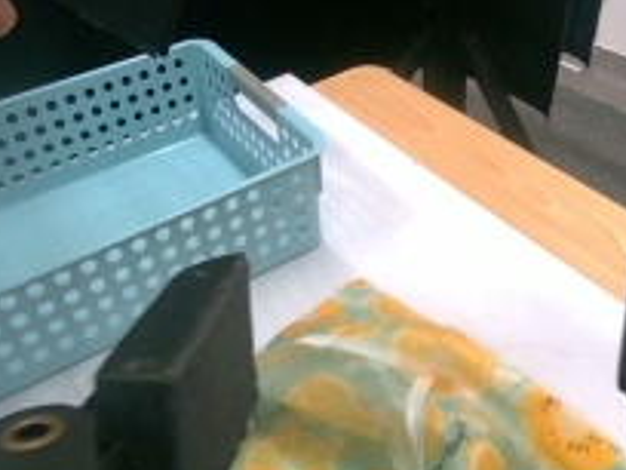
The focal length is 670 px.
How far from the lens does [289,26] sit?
4.731 ft

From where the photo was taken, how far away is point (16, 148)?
53.4 centimetres

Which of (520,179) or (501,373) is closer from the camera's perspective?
(501,373)

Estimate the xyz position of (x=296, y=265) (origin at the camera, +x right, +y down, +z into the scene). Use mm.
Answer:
(-10, 22, 466)

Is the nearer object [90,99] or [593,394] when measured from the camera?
[593,394]

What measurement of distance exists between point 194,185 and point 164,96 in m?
0.08

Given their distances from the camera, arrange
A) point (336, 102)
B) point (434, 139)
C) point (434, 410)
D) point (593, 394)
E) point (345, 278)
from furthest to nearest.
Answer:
point (336, 102) → point (434, 139) → point (345, 278) → point (593, 394) → point (434, 410)

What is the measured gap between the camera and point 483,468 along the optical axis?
264 millimetres

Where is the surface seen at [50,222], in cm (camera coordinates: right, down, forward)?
(-19.8, -0.9, 53.2)

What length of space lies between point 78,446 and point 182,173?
51.4 centimetres

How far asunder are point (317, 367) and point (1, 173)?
1.119ft

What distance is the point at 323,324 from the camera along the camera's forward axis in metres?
0.39

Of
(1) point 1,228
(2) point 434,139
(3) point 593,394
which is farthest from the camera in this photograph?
(2) point 434,139

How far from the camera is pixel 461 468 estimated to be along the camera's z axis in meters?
0.26

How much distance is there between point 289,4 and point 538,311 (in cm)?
115.7

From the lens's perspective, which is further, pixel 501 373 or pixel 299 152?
pixel 299 152

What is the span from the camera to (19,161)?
21.26 inches

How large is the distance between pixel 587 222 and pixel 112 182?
0.38 m

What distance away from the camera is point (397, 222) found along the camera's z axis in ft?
1.60

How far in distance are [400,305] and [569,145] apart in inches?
53.32

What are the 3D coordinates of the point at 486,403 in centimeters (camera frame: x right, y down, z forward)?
(8.0, 7.8, 29.9)

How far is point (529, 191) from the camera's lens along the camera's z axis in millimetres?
524

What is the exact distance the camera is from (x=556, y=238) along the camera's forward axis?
0.48m
